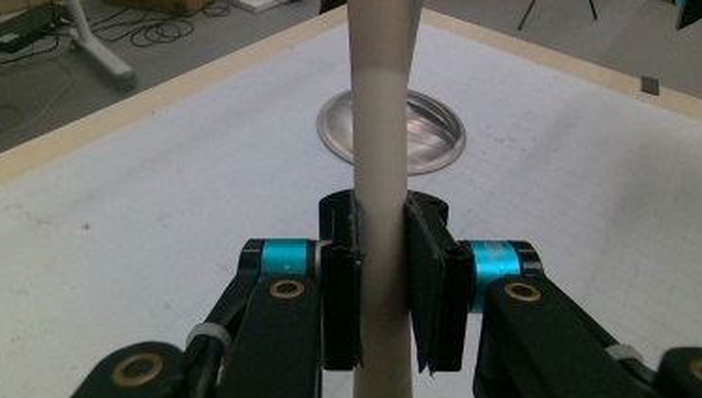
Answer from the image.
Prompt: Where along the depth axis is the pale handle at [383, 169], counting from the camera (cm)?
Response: 9.6 centimetres

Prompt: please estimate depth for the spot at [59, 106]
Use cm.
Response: 140.9 centimetres

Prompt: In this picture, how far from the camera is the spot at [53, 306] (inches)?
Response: 9.8 inches

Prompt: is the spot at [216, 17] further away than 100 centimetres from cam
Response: Yes

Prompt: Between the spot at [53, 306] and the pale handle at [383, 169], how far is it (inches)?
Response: 10.2 inches

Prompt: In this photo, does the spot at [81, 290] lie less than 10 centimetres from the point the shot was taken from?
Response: No

